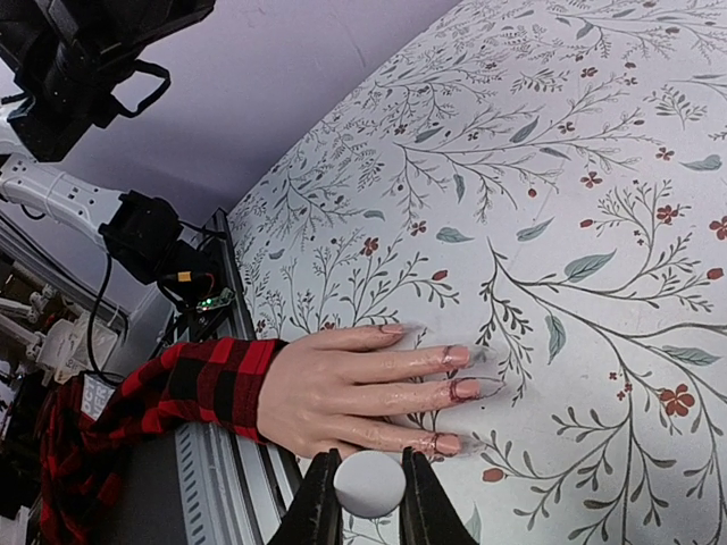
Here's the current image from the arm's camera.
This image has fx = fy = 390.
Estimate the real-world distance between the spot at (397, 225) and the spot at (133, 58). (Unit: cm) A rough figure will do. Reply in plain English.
Looks like 23 cm.
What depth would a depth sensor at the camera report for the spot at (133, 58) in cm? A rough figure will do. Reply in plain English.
About 17 cm from the camera.
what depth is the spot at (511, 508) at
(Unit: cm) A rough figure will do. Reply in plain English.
The depth is 14 cm.
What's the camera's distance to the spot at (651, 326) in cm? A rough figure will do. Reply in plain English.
Close to 15 cm.
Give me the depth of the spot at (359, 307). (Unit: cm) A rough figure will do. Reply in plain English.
The camera is 28 cm from the spot at (359, 307).
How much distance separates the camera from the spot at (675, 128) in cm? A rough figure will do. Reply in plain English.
Somewhere near 19 cm.
